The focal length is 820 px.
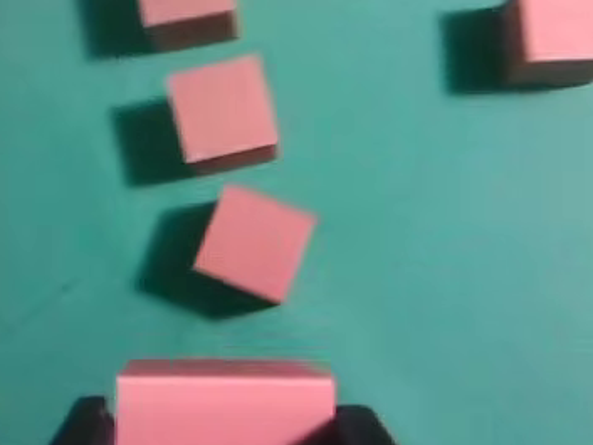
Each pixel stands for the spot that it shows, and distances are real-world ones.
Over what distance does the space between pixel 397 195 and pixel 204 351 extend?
8.6 centimetres

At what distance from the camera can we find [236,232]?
0.26 m

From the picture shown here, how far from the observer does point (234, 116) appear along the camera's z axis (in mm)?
262

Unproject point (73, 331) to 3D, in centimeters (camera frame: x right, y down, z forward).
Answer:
(-7.7, 3.8, 28.0)

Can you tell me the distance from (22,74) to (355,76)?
120 millimetres

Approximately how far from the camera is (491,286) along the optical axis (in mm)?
288

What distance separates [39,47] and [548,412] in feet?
0.71

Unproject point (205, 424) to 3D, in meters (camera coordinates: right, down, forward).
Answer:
(-0.012, 0.027, 0.111)

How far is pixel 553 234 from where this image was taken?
29.2cm

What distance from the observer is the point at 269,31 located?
0.30 meters

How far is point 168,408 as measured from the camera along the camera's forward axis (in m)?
0.11

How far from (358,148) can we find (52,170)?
0.356 feet

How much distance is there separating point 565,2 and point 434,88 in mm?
49

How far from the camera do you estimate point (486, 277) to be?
11.37 inches

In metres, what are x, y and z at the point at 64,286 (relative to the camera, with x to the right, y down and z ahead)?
(-0.081, 0.022, 0.281)

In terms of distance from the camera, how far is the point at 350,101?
0.29m

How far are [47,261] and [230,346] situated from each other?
71mm

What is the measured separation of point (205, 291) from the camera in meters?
0.28
